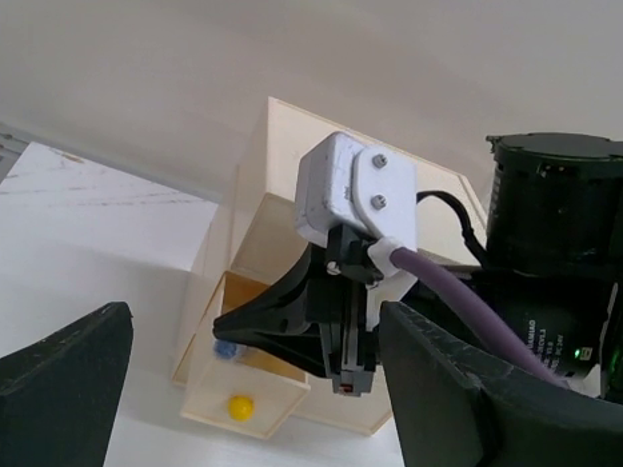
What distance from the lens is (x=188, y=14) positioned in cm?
62.7

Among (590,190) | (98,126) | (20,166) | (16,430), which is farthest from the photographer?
(98,126)

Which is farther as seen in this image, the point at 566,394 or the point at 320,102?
the point at 320,102

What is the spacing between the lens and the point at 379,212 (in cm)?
19.9

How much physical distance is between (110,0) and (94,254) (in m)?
0.303

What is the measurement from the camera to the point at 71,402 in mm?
102

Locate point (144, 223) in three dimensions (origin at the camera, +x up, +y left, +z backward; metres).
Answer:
(0.013, 0.212, -0.650)

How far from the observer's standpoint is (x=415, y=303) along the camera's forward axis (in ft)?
0.826

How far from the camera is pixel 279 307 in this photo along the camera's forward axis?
0.288 m

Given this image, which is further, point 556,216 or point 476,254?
point 476,254

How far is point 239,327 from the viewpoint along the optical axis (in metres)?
0.307

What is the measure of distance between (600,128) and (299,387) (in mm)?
622

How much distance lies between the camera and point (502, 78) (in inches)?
27.68

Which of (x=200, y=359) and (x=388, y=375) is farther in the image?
(x=200, y=359)

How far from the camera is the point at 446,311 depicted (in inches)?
9.90

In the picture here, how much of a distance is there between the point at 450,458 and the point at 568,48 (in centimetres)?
71.8

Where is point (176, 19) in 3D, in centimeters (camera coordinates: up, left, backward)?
(25.9, 16.4, -63.0)

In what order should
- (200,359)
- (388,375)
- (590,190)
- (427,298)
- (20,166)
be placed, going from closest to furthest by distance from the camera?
(388,375), (590,190), (427,298), (200,359), (20,166)

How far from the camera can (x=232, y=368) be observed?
1.128 feet

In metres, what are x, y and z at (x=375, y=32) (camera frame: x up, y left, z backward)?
(0.246, -0.077, -0.657)

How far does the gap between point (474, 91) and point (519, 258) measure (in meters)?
0.517

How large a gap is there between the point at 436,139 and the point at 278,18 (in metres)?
0.275

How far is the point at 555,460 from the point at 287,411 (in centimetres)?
34.1
